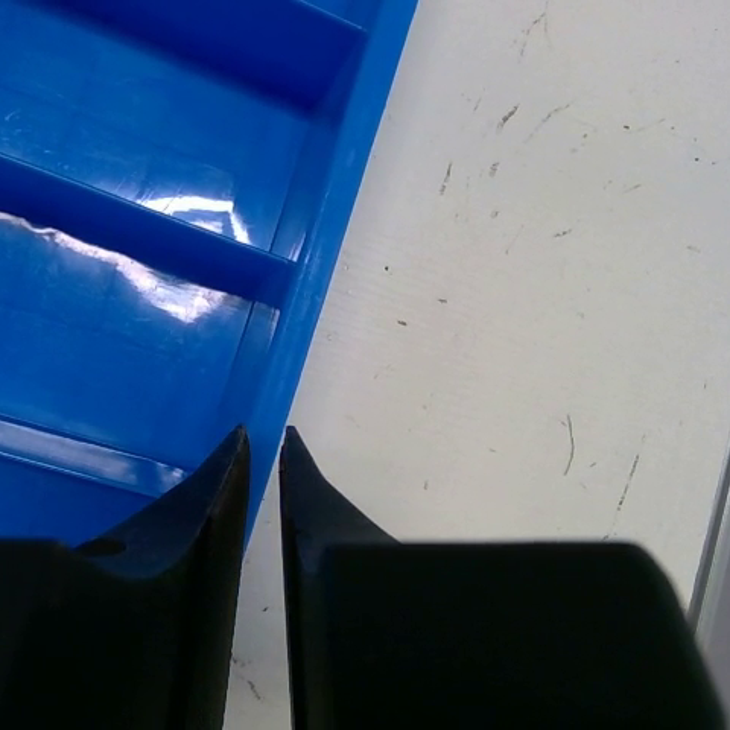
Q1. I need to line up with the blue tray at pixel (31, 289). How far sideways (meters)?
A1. 0.093 meters to the left.

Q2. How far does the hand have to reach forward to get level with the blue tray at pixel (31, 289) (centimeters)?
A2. Approximately 8.6 centimeters.

